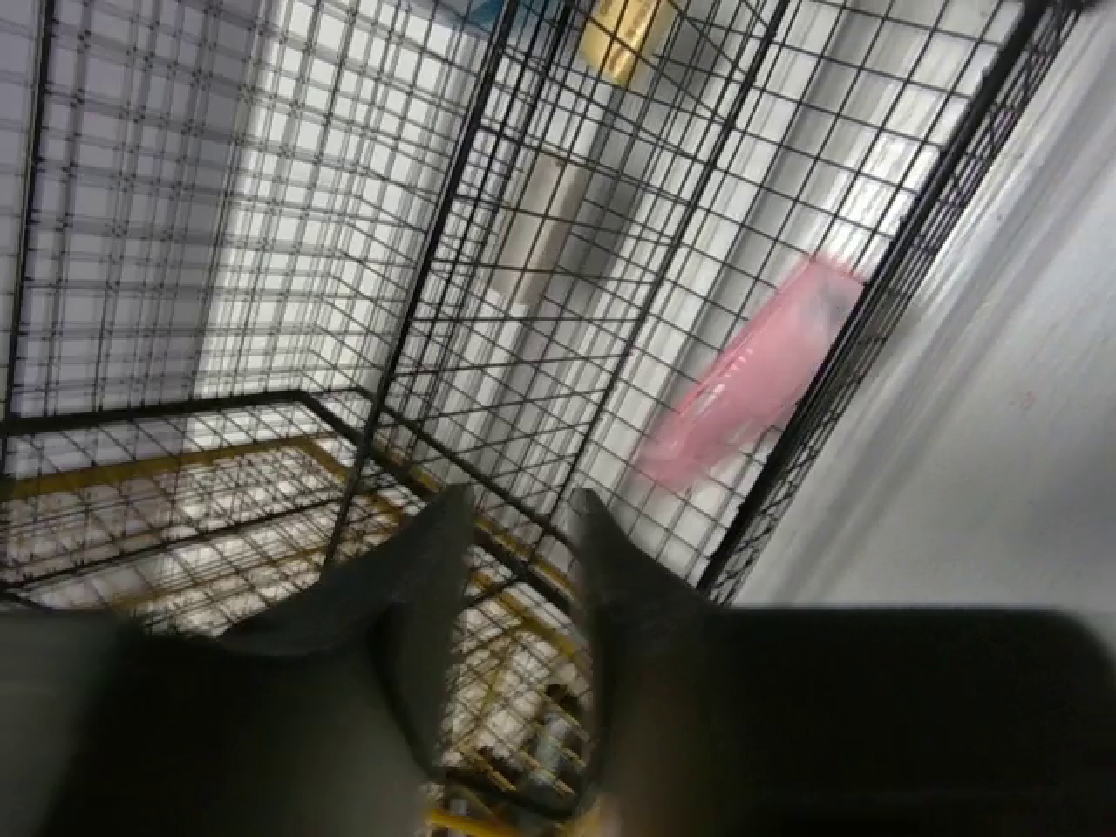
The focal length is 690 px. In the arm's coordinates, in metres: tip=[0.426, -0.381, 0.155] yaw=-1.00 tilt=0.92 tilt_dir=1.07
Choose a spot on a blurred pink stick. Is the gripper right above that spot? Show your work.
Blurred pink stick: at (750, 374)
Going straight down, the gripper lands at: (721, 435)
Error right in the image: about 0.011 m
Error up in the image: about 0.024 m
Image right, in the arm's axes = (cos(yaw), sin(yaw)) = (cos(-1.00), sin(-1.00)) = (0.540, -0.841)
Image up, in the arm's axes = (-sin(yaw), cos(yaw)) = (0.841, 0.540)
Move = error right * image right + error up * image up = 0.011 * (0.540, -0.841) + 0.024 * (0.841, 0.540) = (0.026, 0.004) m
New position = tip + move = (0.426, -0.381) + (0.026, 0.004) = (0.452, -0.377) m
Length of the move = sqrt(0.026^2 + 0.004^2) = 0.026 m
Lined up (within 0.02 m)? 0.026 >= 0.02, so no
